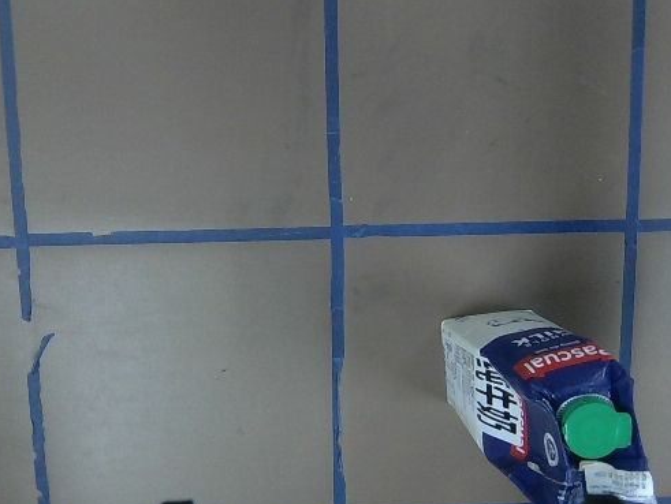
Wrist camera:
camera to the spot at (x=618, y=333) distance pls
~517 millimetres
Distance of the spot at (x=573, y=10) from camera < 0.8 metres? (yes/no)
yes
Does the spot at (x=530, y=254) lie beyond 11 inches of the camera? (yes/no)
yes
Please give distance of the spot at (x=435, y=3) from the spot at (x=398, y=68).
~56 millimetres
